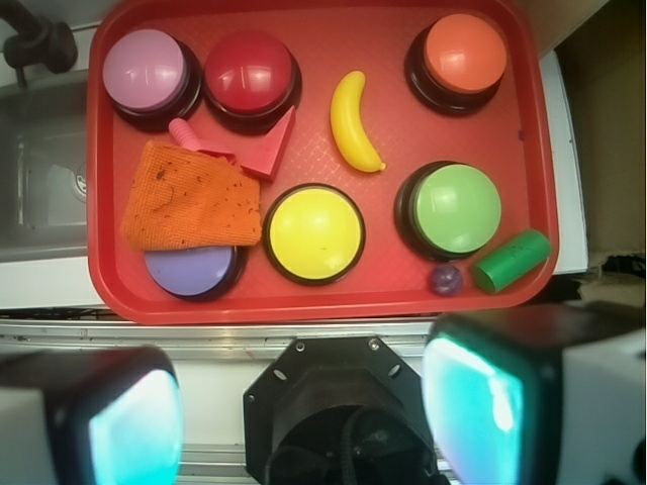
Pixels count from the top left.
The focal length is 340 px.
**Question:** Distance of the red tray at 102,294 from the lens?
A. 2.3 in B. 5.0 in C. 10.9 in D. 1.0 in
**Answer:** C

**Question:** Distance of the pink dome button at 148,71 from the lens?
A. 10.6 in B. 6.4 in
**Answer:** A

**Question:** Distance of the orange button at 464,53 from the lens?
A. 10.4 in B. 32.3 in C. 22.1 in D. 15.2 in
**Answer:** A

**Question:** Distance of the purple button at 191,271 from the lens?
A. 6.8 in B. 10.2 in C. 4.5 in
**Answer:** B

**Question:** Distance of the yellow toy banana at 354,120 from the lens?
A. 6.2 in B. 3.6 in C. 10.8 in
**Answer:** C

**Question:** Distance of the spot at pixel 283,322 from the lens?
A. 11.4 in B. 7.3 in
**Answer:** A

